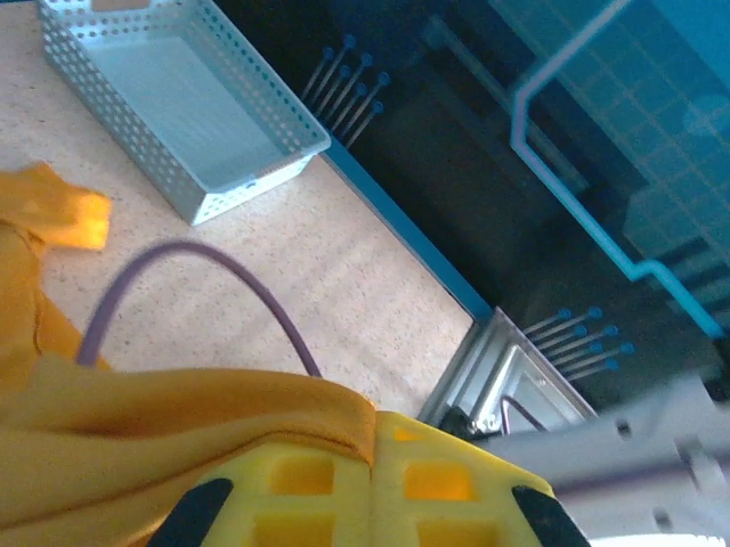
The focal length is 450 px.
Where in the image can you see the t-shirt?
(172, 423)

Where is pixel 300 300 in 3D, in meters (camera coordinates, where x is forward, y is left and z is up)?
(0.546, 0.079, -0.034)

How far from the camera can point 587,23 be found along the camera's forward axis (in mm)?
483

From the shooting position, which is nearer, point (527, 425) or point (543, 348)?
point (527, 425)

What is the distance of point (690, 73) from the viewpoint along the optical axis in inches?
18.10

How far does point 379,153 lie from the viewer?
2.333ft

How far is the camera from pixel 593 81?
0.508m

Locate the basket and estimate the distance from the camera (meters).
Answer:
(245, 188), 0.511 meters

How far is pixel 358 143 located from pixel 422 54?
0.575ft

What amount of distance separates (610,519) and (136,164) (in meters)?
0.540

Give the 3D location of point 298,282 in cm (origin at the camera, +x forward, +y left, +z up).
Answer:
(55.7, 8.3, -1.1)

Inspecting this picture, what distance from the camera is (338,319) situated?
56.2cm

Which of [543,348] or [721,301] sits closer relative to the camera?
[721,301]

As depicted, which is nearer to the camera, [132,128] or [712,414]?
[712,414]

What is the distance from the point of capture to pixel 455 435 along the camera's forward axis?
1.829ft

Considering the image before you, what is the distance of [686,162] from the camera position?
1.647 feet

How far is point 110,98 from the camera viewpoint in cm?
46.6

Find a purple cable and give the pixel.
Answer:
(230, 264)

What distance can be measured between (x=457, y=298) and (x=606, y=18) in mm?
408

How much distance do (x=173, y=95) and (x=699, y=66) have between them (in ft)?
2.009
